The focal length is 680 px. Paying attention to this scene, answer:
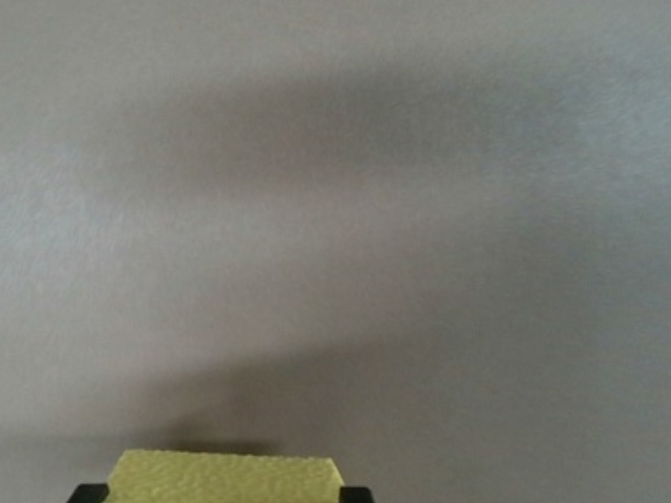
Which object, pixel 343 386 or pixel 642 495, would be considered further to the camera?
pixel 642 495

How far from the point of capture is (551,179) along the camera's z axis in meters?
0.220

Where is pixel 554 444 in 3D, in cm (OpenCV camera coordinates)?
(7.2, 6.4, 22.9)

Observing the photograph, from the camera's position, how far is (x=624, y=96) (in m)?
0.221

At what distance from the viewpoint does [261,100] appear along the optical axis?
203 millimetres

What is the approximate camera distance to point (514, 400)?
0.226 meters

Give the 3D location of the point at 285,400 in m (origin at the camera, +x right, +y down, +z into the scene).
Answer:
(-0.016, 0.047, 0.212)

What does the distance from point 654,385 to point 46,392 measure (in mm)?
197

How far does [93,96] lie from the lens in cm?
19.5

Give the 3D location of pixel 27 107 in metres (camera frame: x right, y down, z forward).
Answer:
(-0.090, -0.042, 0.192)

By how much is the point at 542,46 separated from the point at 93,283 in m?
0.154

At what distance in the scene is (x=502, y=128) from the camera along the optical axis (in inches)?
8.51

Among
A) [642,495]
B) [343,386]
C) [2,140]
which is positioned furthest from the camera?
[642,495]

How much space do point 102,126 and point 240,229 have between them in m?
0.051

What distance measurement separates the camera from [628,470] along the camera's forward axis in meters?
0.234

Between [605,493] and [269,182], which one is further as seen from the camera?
[605,493]

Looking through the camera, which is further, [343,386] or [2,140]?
[343,386]

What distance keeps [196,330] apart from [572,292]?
4.74 inches

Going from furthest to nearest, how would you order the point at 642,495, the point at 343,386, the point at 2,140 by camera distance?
the point at 642,495
the point at 343,386
the point at 2,140

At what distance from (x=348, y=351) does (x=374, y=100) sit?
78 millimetres

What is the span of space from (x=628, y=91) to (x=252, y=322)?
13.6 cm

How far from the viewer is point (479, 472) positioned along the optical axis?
226 millimetres

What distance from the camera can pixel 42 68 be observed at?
0.630 ft
